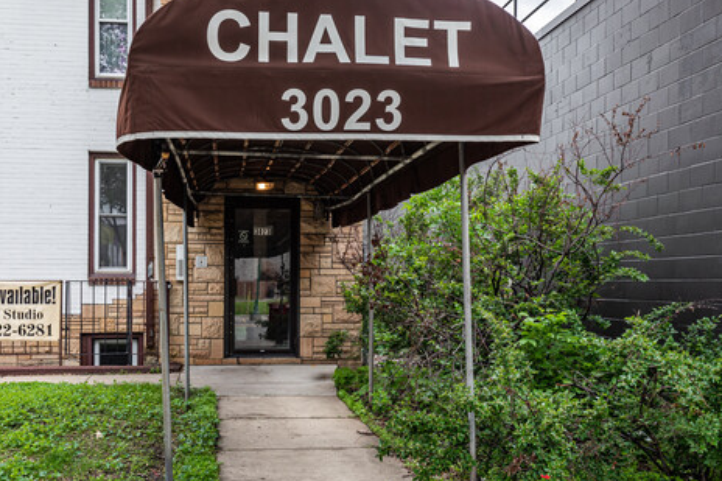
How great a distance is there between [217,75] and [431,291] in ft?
10.5

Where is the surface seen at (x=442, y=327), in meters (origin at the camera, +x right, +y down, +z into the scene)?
(0.69, 0.74, 5.50)

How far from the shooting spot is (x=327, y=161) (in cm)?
655

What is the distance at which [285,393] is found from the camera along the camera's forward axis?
7.53 m

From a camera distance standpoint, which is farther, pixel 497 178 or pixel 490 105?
pixel 497 178

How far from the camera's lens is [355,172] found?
6.69 meters

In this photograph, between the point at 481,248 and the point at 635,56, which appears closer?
the point at 481,248

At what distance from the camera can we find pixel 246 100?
366cm

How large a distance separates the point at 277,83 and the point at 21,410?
453cm

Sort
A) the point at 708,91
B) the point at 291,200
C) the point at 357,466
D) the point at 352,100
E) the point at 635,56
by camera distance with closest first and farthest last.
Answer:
1. the point at 352,100
2. the point at 357,466
3. the point at 708,91
4. the point at 635,56
5. the point at 291,200

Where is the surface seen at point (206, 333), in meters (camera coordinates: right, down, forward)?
(-2.20, 1.33, 9.07)

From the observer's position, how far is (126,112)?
359cm

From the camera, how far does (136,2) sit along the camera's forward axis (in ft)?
32.6

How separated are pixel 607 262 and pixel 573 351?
126 centimetres

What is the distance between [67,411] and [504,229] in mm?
4524

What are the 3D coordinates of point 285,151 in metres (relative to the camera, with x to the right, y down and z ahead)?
(-0.73, -0.85, 6.25)

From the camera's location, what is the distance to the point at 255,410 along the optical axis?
673 centimetres

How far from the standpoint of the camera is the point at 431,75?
3877mm

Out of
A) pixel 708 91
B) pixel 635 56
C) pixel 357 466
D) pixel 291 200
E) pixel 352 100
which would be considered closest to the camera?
pixel 352 100

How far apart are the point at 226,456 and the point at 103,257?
18.4 ft

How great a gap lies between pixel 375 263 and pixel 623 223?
9.55 ft

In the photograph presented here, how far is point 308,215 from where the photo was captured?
9.45 metres

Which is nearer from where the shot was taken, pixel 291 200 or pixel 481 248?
pixel 481 248
